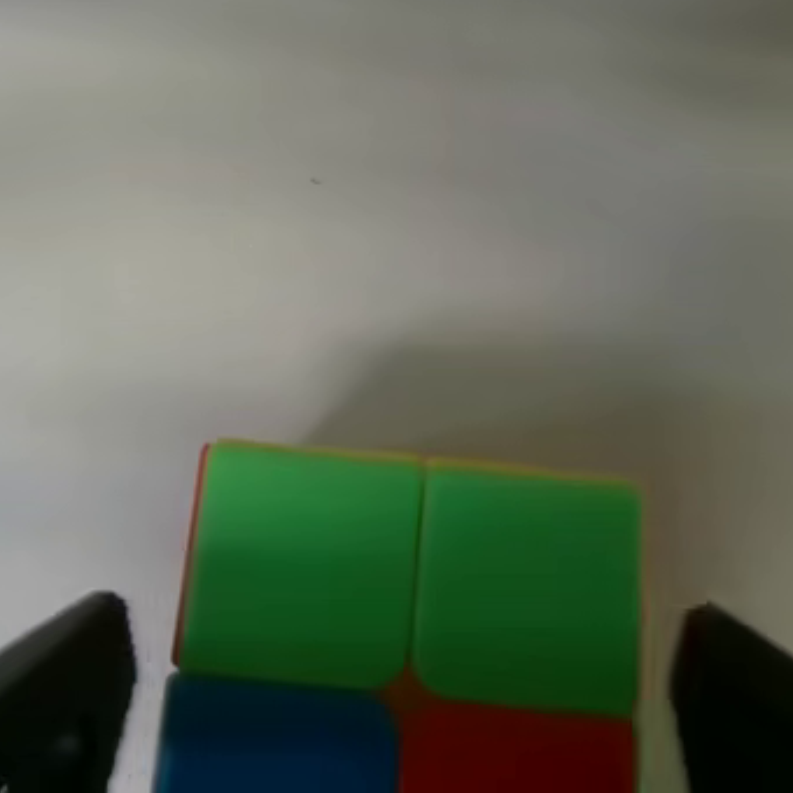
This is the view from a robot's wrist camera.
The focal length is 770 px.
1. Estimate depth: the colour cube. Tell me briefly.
I'd estimate 0.092 m.
